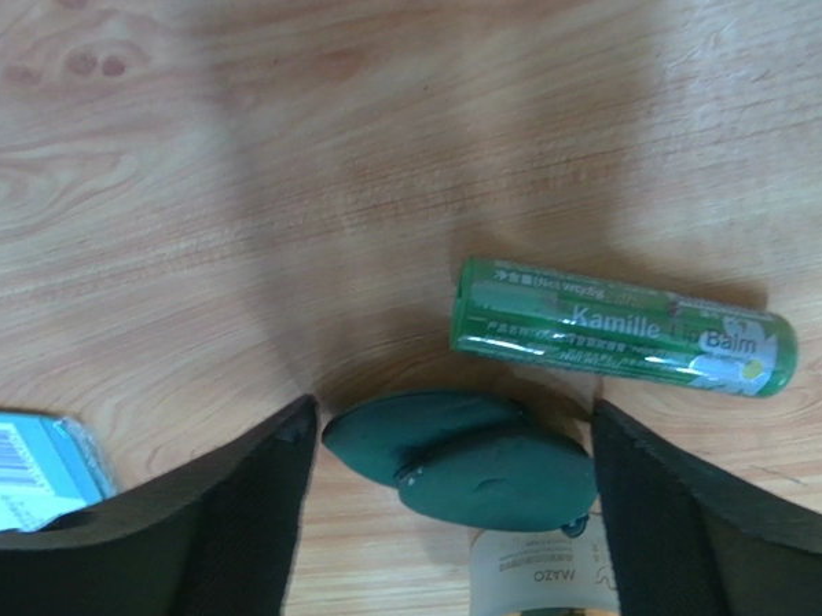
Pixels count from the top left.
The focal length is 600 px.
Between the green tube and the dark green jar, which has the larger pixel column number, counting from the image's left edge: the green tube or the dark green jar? The green tube.
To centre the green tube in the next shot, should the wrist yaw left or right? Right.
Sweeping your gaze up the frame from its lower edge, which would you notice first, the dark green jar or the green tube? The dark green jar.
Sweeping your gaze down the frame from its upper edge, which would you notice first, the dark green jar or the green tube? The green tube.
